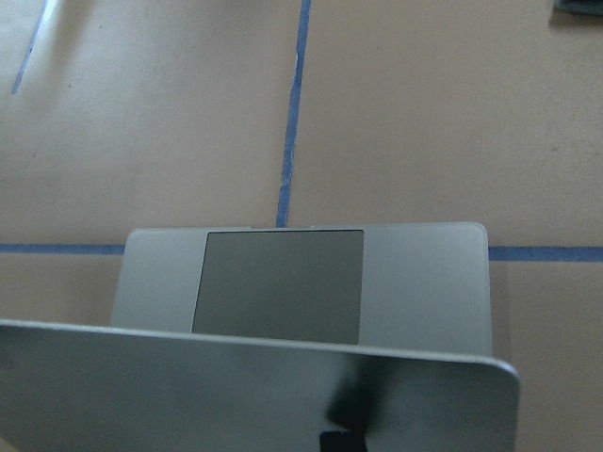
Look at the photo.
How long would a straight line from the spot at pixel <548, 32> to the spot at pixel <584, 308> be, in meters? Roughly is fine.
Roughly 0.21 m in a straight line.
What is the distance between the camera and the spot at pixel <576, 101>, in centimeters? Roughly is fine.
Somewhere near 31 cm.
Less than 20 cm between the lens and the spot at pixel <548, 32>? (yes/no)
no
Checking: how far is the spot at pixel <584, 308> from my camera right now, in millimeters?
268 mm, roughly.
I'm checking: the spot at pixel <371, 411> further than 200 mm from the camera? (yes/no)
no
